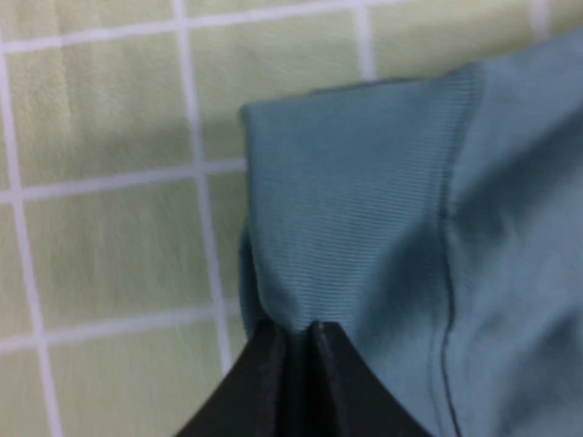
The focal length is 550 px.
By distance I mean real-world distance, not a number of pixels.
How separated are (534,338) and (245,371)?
0.097 m

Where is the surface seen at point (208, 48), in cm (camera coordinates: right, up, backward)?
(-2.2, 4.5, -14.7)

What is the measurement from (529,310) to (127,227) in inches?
4.38

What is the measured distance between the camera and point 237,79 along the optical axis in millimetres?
146

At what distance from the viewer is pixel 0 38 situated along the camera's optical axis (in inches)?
5.71

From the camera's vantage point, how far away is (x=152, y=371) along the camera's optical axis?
0.480ft

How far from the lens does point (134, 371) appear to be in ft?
0.480

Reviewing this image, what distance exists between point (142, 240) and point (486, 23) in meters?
0.111

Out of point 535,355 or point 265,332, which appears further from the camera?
point 535,355

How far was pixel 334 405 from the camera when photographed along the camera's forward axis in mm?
80

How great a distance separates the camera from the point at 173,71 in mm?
146

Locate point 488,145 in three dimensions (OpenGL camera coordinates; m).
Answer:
(0.054, 0.020, -0.151)

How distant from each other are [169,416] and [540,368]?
4.03 inches

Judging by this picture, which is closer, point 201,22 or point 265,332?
point 265,332

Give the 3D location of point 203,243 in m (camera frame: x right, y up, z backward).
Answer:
(-0.024, -0.007, -0.146)

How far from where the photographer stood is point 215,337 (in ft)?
0.482

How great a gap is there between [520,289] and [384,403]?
0.084 m

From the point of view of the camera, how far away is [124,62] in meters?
0.145

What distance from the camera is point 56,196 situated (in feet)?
0.475
